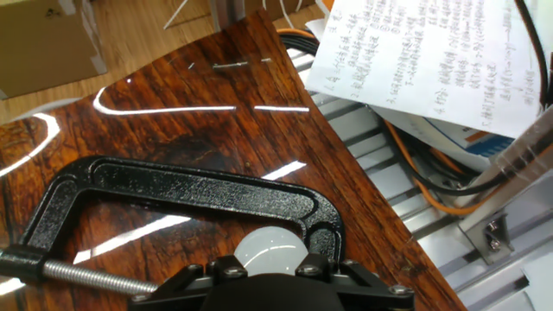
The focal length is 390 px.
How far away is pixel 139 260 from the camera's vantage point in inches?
14.44

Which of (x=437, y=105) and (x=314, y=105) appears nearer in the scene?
(x=437, y=105)

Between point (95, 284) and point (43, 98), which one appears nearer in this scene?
point (95, 284)

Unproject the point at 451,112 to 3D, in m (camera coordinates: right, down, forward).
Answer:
(0.157, -0.036, 0.357)

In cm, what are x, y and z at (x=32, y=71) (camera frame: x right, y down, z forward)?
(-88.5, -28.9, 140.6)

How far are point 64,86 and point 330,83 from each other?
1450 mm

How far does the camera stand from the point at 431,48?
1.291 ft

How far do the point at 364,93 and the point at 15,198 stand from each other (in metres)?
0.362

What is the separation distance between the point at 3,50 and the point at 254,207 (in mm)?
1335

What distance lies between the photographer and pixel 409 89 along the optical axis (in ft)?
1.211

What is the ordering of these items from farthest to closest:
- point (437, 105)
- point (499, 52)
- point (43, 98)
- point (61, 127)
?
point (43, 98), point (61, 127), point (499, 52), point (437, 105)

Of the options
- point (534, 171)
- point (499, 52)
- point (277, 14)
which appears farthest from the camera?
point (277, 14)

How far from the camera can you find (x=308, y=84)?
0.376 meters

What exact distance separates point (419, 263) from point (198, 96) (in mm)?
299

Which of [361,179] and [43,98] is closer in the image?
[361,179]

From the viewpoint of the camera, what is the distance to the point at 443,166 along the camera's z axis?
40.4 cm

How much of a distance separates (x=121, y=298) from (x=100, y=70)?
1.389 meters

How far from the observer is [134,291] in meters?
0.336

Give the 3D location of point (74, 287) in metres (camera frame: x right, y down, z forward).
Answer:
(-0.184, 0.122, 0.354)

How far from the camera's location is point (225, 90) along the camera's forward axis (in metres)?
0.464

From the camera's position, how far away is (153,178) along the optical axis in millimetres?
396

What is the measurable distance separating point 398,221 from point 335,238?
0.232 ft

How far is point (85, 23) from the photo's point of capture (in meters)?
1.407
